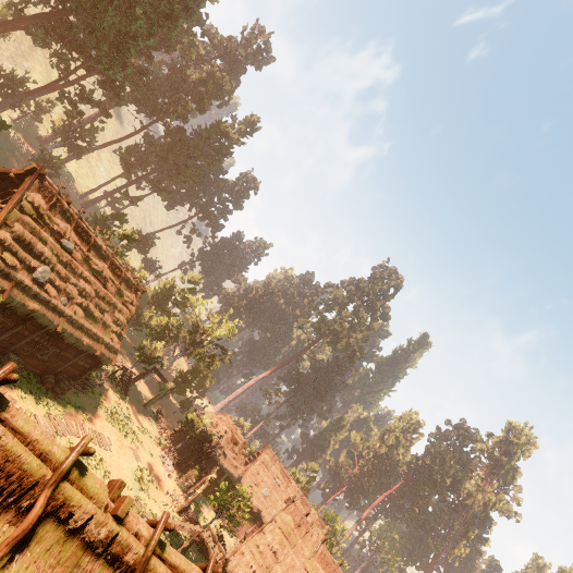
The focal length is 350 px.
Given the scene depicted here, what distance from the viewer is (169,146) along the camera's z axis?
184 ft

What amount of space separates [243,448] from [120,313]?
22673mm

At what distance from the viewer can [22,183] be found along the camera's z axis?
1935 cm

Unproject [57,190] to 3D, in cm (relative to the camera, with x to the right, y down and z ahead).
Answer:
(-1250, -531, 1989)

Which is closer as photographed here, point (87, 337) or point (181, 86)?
point (87, 337)

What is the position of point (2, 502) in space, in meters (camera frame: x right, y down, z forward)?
(-4.00, 3.06, 5.23)

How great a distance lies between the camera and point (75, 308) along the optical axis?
72.2 feet

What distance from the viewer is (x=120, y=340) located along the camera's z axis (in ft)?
89.0

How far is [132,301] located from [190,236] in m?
47.9

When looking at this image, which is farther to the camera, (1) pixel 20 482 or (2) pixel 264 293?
(2) pixel 264 293

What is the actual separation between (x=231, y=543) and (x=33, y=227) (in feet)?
112

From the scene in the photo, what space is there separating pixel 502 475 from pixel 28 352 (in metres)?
92.8

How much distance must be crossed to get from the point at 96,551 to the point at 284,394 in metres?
71.0

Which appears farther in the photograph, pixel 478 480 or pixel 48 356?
pixel 478 480

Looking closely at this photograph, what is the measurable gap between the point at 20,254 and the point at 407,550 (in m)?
94.2

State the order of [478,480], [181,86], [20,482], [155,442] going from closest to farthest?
[20,482]
[155,442]
[181,86]
[478,480]

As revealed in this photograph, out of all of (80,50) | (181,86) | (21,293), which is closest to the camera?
(21,293)

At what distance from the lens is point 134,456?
28125 mm

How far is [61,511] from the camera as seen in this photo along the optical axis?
5652 mm

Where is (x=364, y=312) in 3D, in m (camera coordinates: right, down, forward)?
(17.99, 5.79, 78.72)

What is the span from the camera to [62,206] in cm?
2050

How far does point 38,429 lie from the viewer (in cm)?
582

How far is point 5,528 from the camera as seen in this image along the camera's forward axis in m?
5.17
